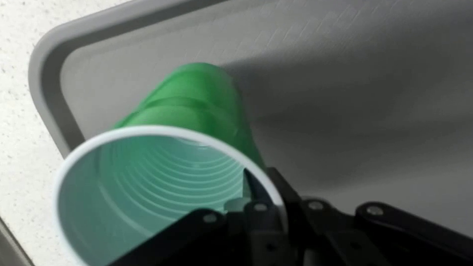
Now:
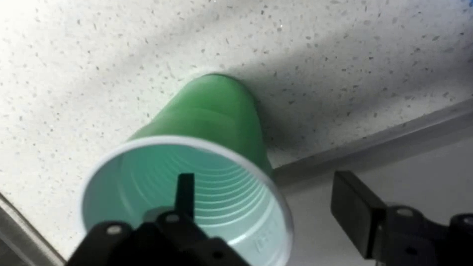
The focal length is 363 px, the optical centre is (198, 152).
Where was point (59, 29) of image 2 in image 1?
out of view
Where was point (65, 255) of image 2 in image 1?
out of view
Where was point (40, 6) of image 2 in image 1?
out of view
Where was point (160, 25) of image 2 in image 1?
out of view
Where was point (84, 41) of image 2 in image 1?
out of view
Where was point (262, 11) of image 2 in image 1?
out of view
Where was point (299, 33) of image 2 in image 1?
out of view
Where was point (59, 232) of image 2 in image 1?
out of view
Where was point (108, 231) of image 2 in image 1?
on the gripper
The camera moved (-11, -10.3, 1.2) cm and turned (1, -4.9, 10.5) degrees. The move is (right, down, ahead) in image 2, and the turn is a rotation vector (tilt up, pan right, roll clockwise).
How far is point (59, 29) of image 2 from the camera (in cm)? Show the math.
Same point in image 1: out of view, so can't triangulate
Depth ≈ 23.9 cm
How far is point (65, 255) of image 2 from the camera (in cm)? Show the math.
Same point in image 1: out of view, so can't triangulate
Depth ≈ 35.4 cm
